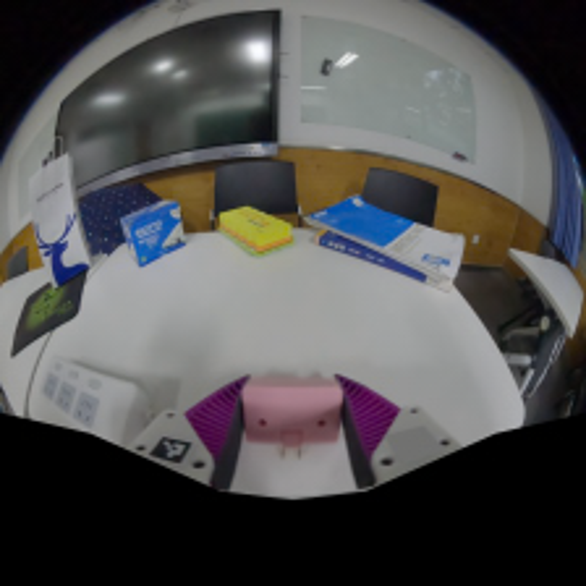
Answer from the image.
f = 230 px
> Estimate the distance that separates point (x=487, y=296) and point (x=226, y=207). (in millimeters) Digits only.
2402
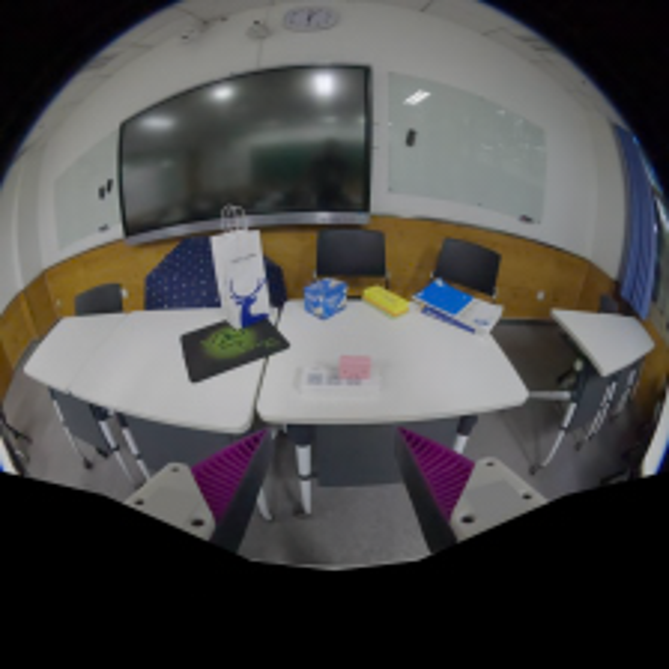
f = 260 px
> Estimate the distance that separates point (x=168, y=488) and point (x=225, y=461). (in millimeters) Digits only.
40
